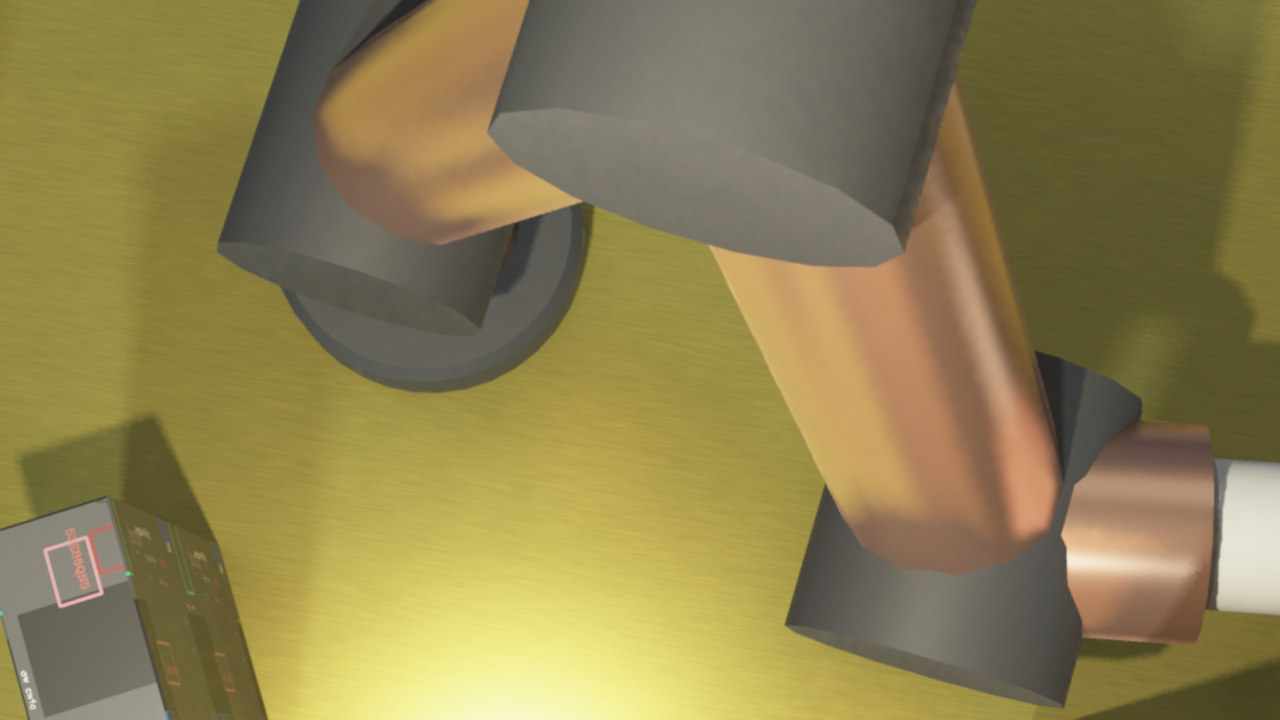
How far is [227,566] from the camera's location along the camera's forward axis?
0.83 meters

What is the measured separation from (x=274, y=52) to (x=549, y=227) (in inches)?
5.40

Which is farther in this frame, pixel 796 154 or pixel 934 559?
pixel 934 559

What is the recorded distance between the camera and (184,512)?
83.5 cm

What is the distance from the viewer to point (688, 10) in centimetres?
41.4

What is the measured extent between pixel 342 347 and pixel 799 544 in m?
0.18

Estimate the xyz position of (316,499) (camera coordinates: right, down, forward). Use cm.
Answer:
(-12.0, 5.2, 83.6)

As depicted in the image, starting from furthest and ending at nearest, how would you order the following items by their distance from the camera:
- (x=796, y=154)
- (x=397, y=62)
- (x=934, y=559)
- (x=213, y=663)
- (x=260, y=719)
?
(x=260, y=719), (x=213, y=663), (x=934, y=559), (x=397, y=62), (x=796, y=154)

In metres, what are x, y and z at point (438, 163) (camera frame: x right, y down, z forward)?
(-0.052, -0.051, 0.581)

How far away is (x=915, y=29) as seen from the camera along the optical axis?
1.409 feet

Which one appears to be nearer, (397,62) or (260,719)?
(397,62)

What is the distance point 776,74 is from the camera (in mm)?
412

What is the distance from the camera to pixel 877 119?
424 millimetres

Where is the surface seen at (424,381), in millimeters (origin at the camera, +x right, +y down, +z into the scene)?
(-78, 8, 812)

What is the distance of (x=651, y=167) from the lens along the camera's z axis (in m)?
0.44

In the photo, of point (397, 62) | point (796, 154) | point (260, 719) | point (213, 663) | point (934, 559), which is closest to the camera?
point (796, 154)

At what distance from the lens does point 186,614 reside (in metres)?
0.73

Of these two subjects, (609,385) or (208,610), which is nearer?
(208,610)

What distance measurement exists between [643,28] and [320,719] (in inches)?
18.28

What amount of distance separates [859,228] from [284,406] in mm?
440

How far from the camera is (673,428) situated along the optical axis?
84.0 cm

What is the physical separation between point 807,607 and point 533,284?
0.656 feet

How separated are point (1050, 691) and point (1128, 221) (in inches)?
10.10
